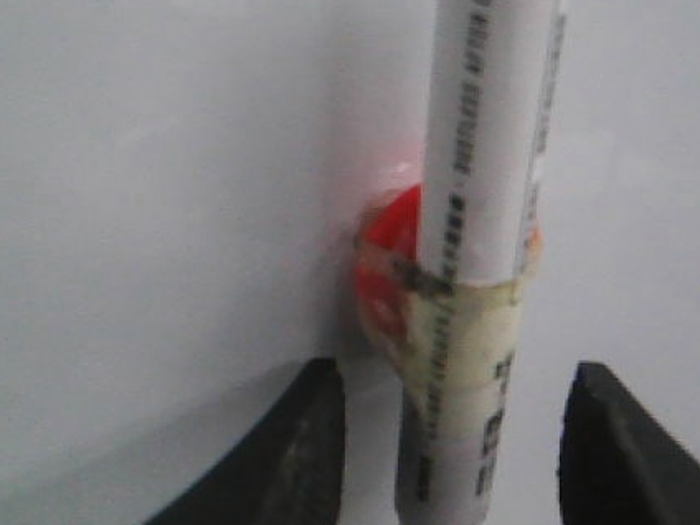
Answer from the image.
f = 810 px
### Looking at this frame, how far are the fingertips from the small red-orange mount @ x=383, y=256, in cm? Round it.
3 cm

